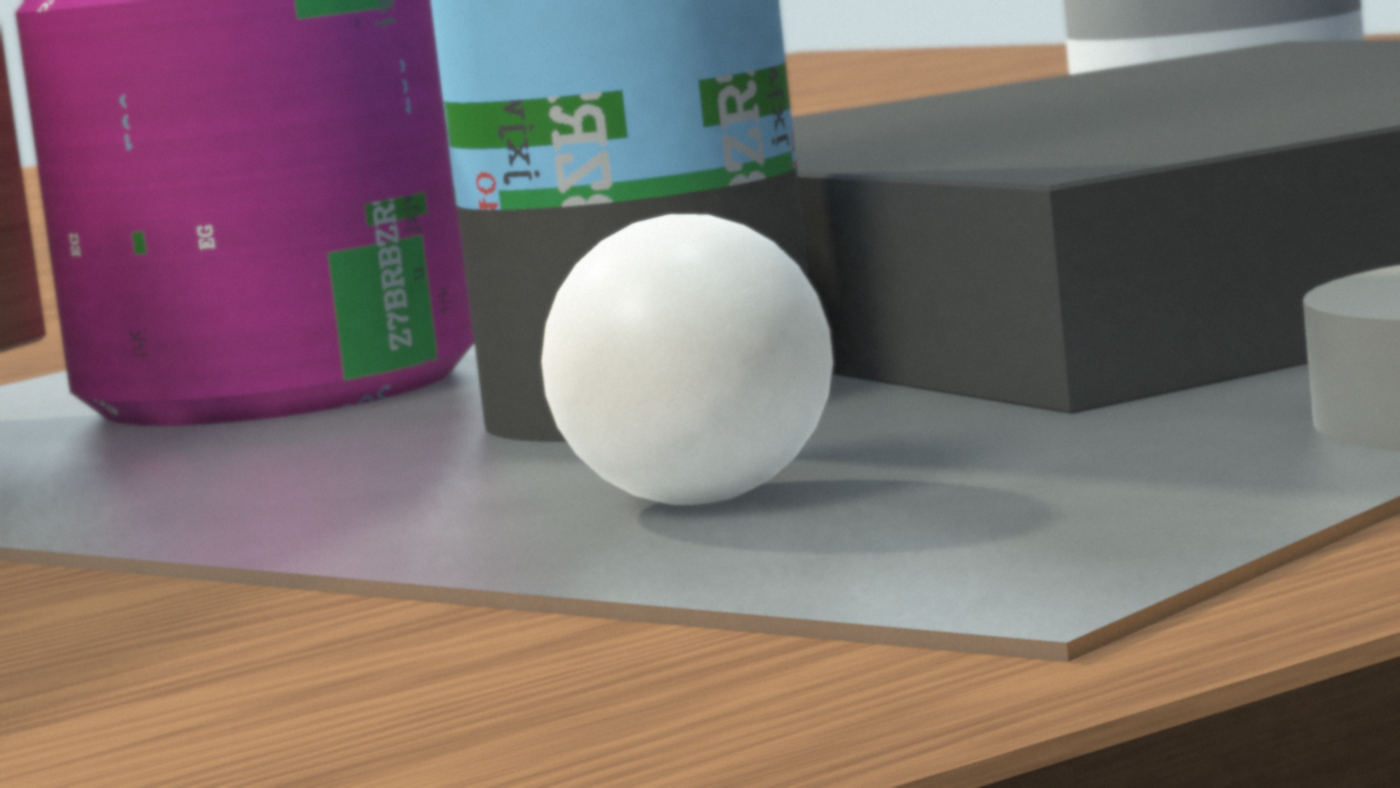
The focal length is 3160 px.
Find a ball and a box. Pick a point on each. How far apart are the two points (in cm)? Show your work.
Ball: at (687, 359), depth ≈ 44.6 cm
Box: at (1102, 222), depth ≈ 50.7 cm
Offset in the image plane ≈ 7.0 cm
Depth offset = 50.7 - 44.6 = 6.1 cm
Straight-line distance = sqrt(offset in the image plane^2 + depth offset^2) = sqrt(7.0^2 + 6.1^2) = 9.3 cm
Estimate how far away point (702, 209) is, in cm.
52.9
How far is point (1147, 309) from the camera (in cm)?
51.3
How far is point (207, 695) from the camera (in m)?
0.395
